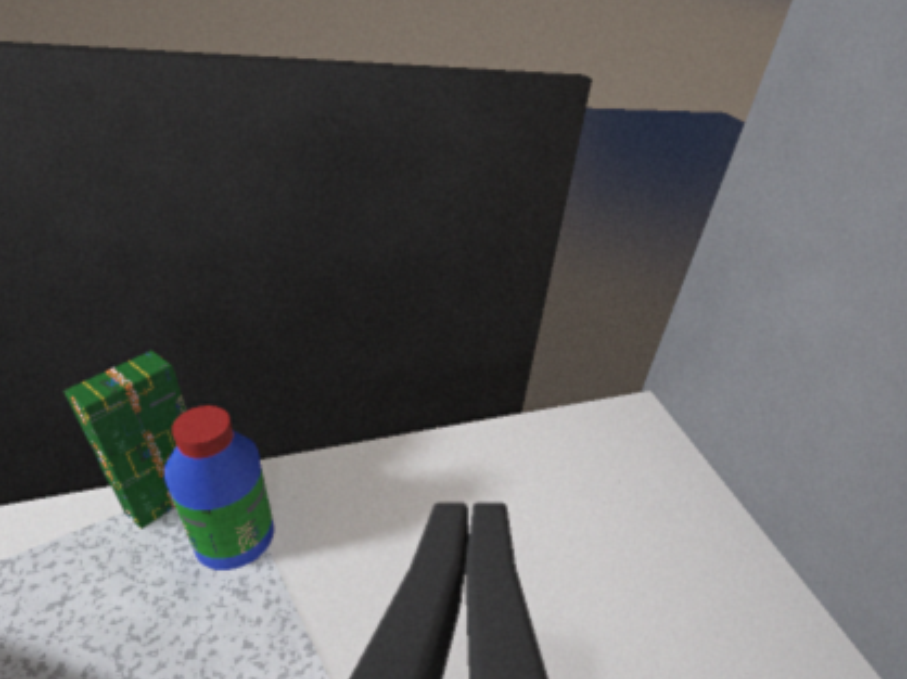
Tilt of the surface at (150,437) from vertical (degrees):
0°
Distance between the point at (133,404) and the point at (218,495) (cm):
8 centimetres
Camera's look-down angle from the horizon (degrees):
38°
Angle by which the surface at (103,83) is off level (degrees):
90°
